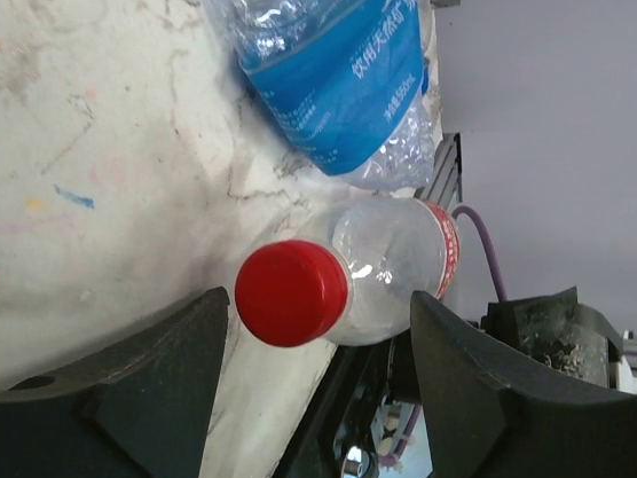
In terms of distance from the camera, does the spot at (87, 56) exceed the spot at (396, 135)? No.
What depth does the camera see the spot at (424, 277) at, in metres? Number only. 0.211
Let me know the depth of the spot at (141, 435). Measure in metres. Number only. 0.084
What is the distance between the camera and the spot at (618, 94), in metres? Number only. 0.425
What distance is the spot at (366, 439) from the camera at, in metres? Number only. 0.284
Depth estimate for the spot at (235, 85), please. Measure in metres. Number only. 0.157
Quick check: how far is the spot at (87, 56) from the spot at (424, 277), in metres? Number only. 0.160
